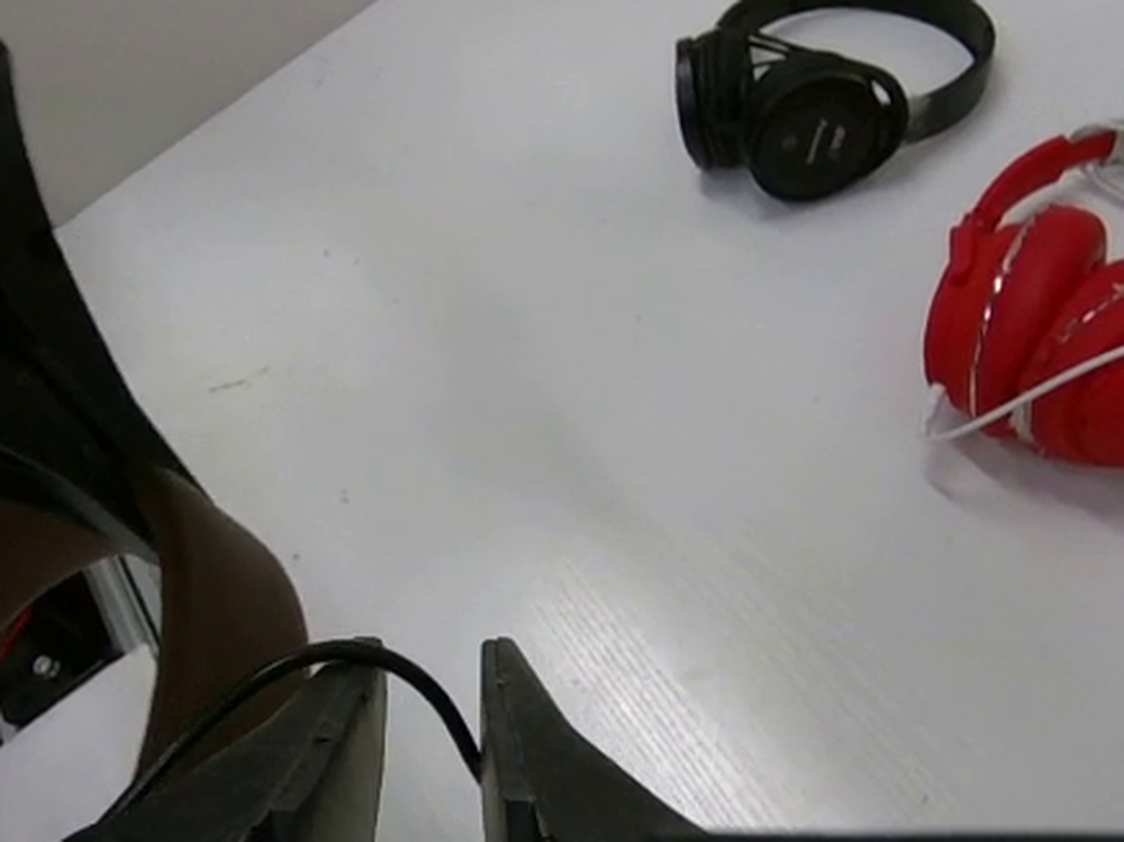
Q1. Relative to the photo, should the ear cup at pixel 1007,281 be pushed down or up so it arrives at the headphones at pixel 809,119?
A1. Up.

Q2. Would a person carrying the headphones at pixel 809,119 over to the ear cup at pixel 1007,281 have to move it toward the right or the left side of the photo?
A2. Right.

Q3. From this view, does the ear cup at pixel 1007,281 appear narrower than 0.9 in? Yes or no?
A3. No.

